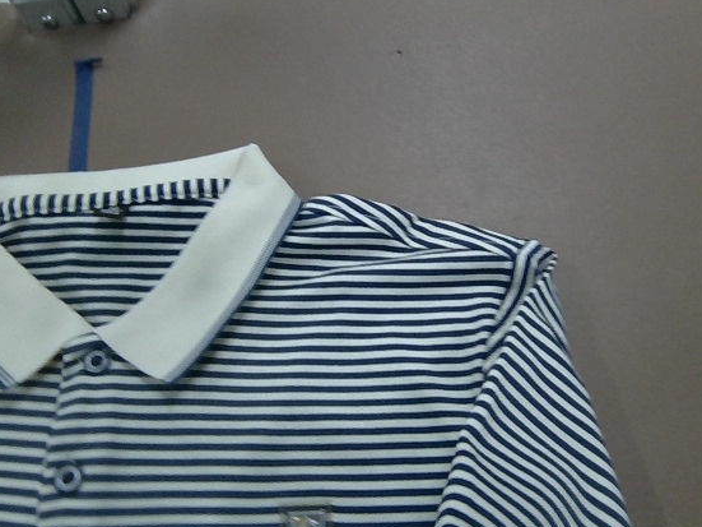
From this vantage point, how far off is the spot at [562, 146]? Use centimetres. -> approximately 31.9 cm
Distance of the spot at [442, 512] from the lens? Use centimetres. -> approximately 19.7 cm
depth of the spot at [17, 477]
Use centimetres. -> approximately 24.9 cm
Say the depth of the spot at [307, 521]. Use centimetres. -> approximately 23.9 cm
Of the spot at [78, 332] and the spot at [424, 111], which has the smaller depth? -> the spot at [78, 332]
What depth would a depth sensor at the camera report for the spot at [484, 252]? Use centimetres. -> approximately 27.9 cm
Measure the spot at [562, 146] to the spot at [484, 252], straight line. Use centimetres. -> approximately 8.8 cm
